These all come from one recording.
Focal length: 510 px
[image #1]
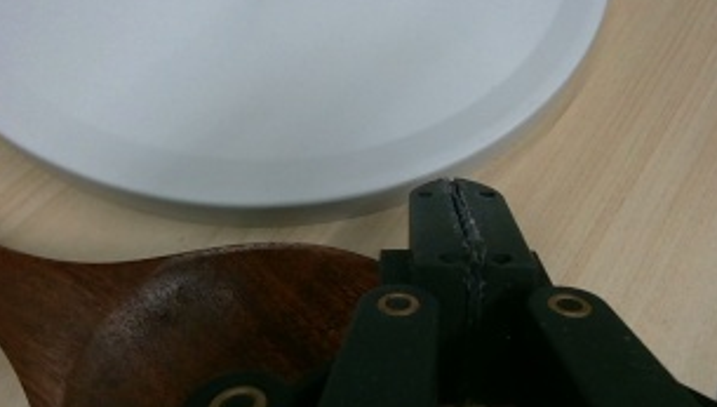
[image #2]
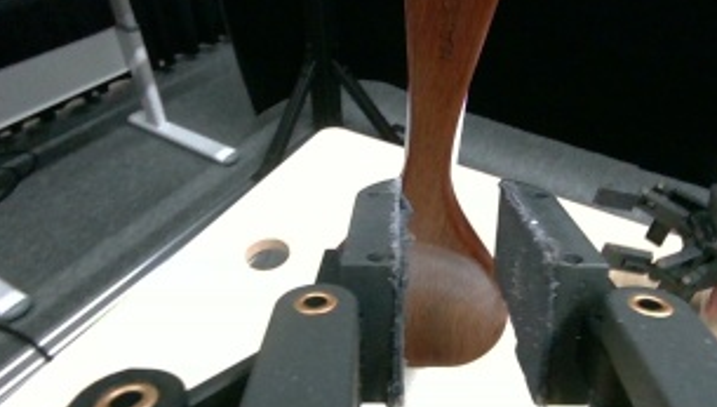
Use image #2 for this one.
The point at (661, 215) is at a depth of 464 mm.
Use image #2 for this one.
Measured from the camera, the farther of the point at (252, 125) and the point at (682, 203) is the point at (252, 125).
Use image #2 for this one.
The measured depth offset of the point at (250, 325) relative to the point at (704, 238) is 78 mm.
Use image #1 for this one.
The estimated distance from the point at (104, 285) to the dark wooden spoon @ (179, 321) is 15 mm.
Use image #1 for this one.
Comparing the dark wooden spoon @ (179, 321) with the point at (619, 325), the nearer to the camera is the point at (619, 325).
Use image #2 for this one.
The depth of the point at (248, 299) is 526 mm.
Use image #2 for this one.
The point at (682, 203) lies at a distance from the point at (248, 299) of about 438 mm.
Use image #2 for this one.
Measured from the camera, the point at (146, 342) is 492 mm away.
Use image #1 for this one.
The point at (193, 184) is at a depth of 121 mm.
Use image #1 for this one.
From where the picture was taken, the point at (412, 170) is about 124 mm away.
